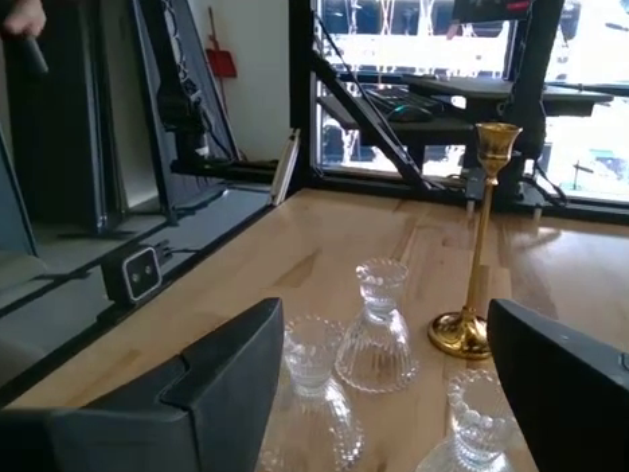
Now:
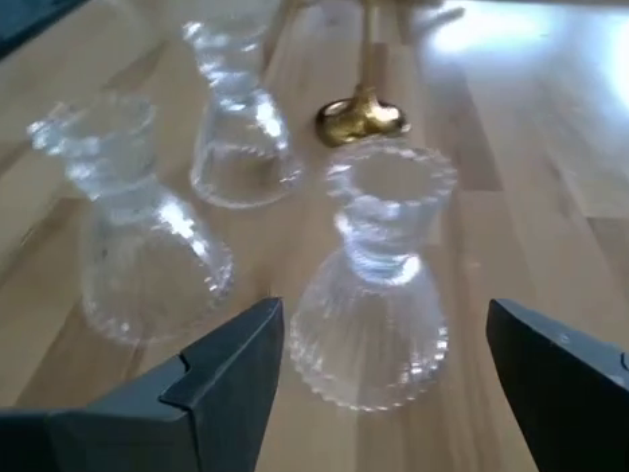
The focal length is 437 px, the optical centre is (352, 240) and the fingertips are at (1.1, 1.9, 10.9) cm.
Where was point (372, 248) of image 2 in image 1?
[473, 444]
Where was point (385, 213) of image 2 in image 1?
[484, 423]
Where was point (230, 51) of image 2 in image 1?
[383, 287]
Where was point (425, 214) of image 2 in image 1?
[509, 428]
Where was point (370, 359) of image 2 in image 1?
out of view
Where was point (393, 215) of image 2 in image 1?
[489, 425]
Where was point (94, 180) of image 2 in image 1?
[300, 368]
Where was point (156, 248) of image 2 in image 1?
[317, 415]
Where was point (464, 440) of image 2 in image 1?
out of view
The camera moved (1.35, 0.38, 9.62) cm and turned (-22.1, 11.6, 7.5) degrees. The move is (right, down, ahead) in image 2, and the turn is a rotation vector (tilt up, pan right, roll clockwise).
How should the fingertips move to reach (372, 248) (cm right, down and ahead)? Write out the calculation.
In image 1: (473, 444)
Lens distortion: small, but the parallax is too slight for a reliable depth
Estimated depth: about 13.3 cm
Right of the camera = (x - centre x) * depth / focal length = (372 - 352) * 13.3 / 437 = 0.6 cm
Down from the camera = (y - centre y) * depth / focal length = (248 - 240) * 13.3 / 437 = 0.2 cm
Offset = (right, down, depth) - fingertips = (0.6, 0.2, 13.3) - (1.1, 1.9, 10.9) = (-0.5, -1.7, 2.4) cm
Between the fingers? no
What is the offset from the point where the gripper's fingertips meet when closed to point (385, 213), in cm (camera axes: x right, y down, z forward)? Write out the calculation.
In image 1: (484, 423)
Lens distortion: small, but the parallax is too slight for a reliable depth
Estimated depth: about 12.0 cm
Right of the camera = (x - centre x) * depth / focal length = (385 - 352) * 12.0 / 437 = 0.9 cm
Down from the camera = (y - centre y) * depth / focal length = (213 - 240) * 12.0 / 437 = -0.7 cm
Offset = (right, down, depth) - fingertips = (0.9, -0.7, 12.0) - (1.1, 1.9, 10.9) = (-0.2, -2.6, 1.1) cm
Between the fingers? no
